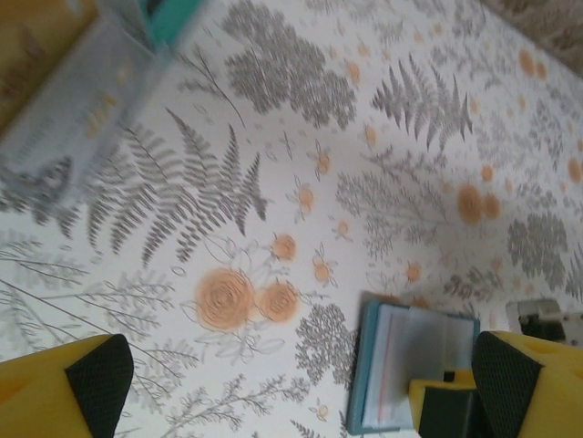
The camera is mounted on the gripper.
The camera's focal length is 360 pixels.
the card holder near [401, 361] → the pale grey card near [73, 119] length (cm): 29
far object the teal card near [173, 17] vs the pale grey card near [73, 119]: teal card
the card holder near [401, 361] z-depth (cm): 30
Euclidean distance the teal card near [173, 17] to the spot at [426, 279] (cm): 30
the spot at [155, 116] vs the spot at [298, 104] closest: spot at [155, 116]
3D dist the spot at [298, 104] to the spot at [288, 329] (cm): 17
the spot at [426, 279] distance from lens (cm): 34
